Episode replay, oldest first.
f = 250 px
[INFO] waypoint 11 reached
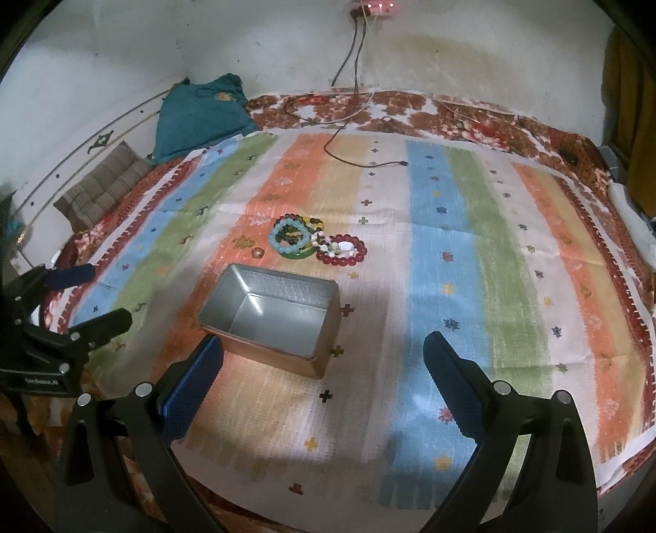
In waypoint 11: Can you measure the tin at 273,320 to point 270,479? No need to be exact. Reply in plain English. The distance separating the tin at 273,320 and point 270,479 is roughly 193 millimetres.
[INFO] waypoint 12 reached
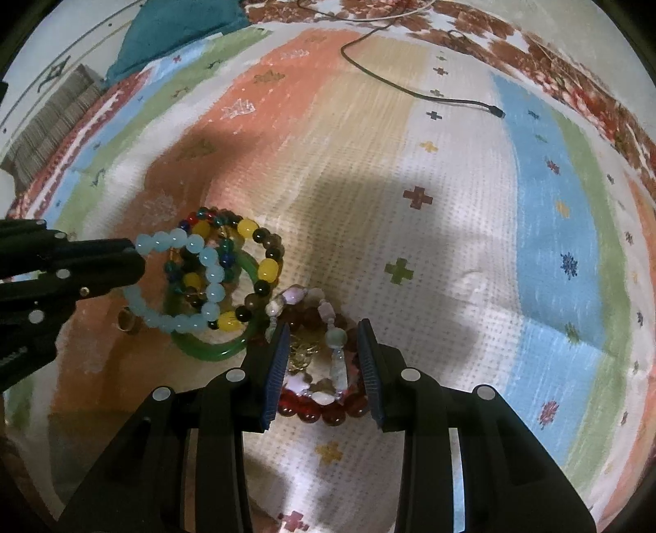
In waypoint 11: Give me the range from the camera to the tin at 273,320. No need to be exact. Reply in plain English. The estimated depth of the tin at 273,320 from the camera is 309 millimetres.
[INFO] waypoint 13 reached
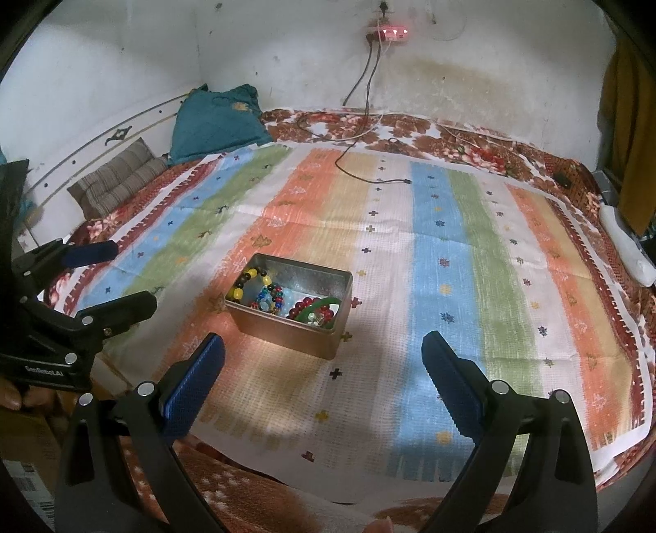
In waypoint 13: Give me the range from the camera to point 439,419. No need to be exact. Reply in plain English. The distance from the camera to point 439,419 comes out to 228 millimetres.
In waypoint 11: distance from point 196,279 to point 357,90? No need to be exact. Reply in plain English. distance from point 196,279 to point 357,90 is roughly 939 millimetres
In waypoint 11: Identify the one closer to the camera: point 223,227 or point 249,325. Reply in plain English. Comparing point 223,227 with point 249,325, the nearer to the camera is point 249,325.
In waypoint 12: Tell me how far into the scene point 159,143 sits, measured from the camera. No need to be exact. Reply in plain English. The picture puts point 159,143 at a depth of 197 millimetres.
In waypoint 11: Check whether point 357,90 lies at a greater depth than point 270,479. Yep
